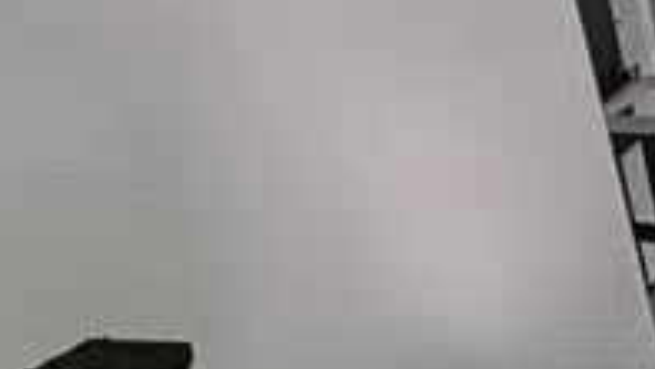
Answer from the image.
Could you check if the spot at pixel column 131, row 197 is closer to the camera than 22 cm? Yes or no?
no
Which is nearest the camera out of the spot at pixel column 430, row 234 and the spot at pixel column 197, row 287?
spot at pixel column 197, row 287
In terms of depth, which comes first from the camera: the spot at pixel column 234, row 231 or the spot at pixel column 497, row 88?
spot at pixel column 234, row 231
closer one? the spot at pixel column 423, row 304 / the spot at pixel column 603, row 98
spot at pixel column 423, row 304
